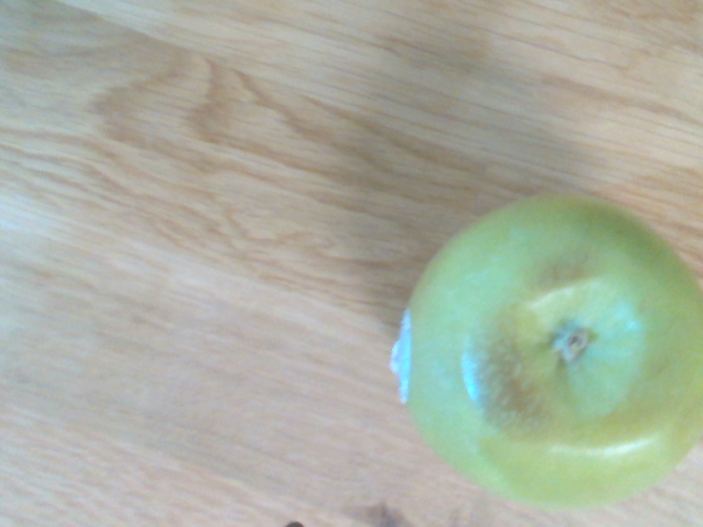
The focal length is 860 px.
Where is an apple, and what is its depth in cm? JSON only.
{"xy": [557, 357], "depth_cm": 17.0}
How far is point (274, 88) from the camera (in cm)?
24.1
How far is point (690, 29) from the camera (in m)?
0.255
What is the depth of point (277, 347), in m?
0.242
